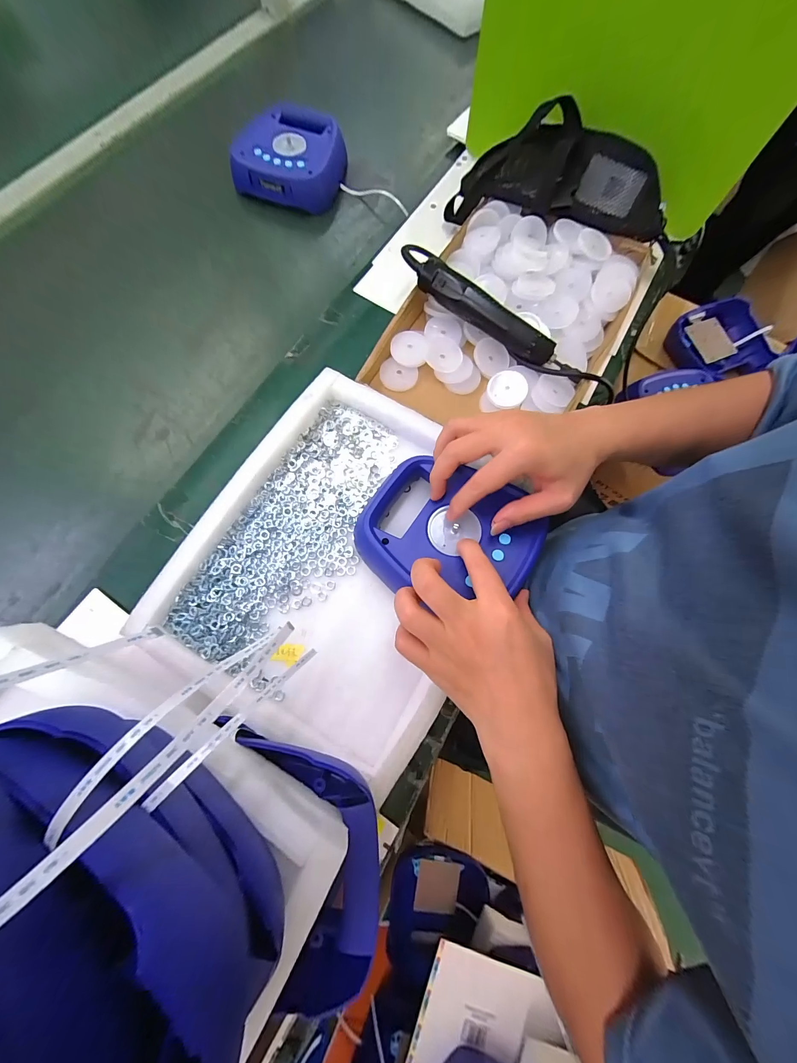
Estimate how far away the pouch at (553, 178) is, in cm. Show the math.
Edge pixels: (447, 203), (665, 224)
True span ≈ 31.1 cm
Span in pixels = √((665 - 447)² + (224 - 203)²) = 219 px
Focal length ≈ 340 px
Distance from the camera = focal length · true span / span in pixels = 340 · 31.1 / 219 = 48.3 cm
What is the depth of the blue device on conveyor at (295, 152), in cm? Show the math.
Edge pixels: (229, 159), (347, 159)
True span ≈ 19.2 cm
Span in pixels = 347 - 229 = 118 px
Distance from the camera = focal length · true span / span in pixels = 340 · 19.2 / 118 = 55.3 cm
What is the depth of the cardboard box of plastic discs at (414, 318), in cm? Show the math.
Edge pixels: (357, 379), (659, 253)
True span ≈ 45.1 cm
Span in pixels = √((659 - 357)² + (379 - 253)²) = 327 px
Distance from the camera = focal length · true span / span in pixels = 340 · 45.1 / 327 = 46.9 cm
